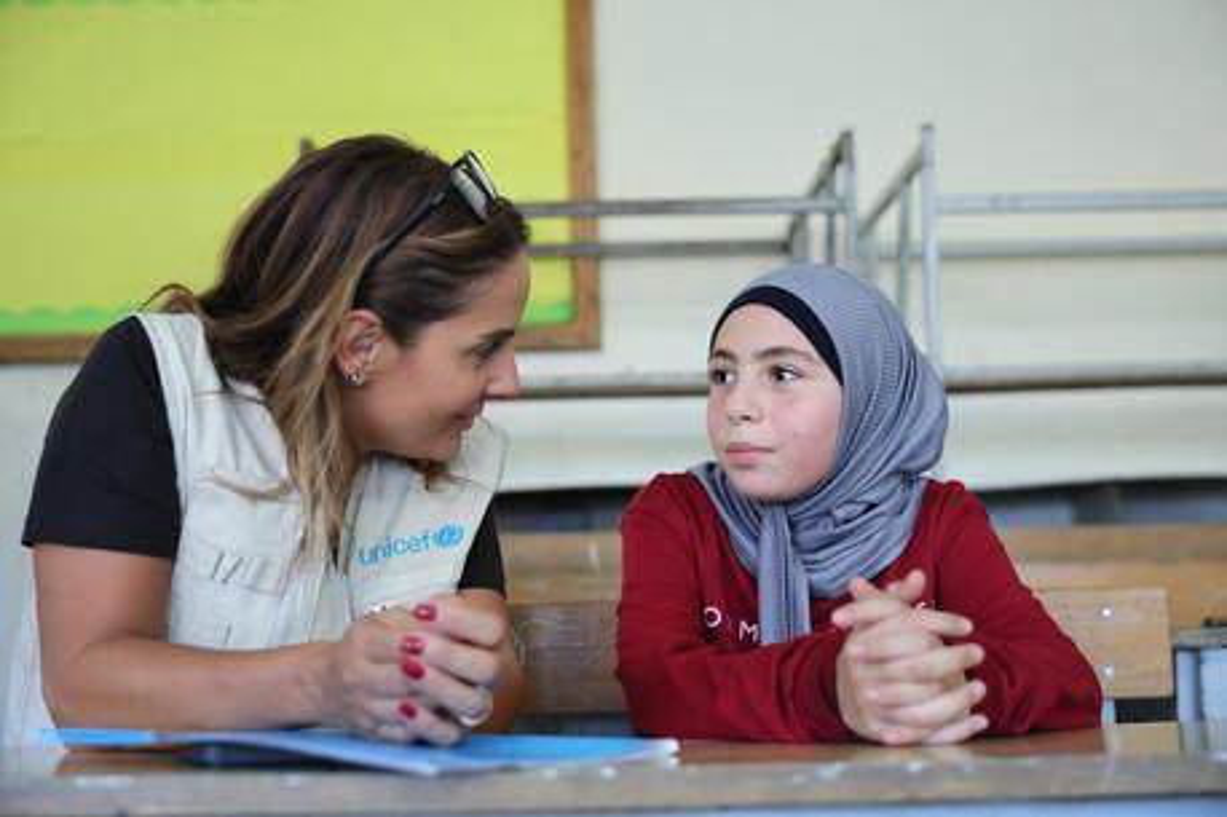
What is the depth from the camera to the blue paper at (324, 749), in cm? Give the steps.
Opposite edges: (47, 737), (676, 753)
Actual size across the view ≈ 30.4 cm
Apparent size = √((676 − 47)² + (753 − 737)²) = 629 px
Focal length ≈ 1450 px
Depth = focal length × actual size / apparent size = 1450 × 30.4 / 629 = 70.1 cm
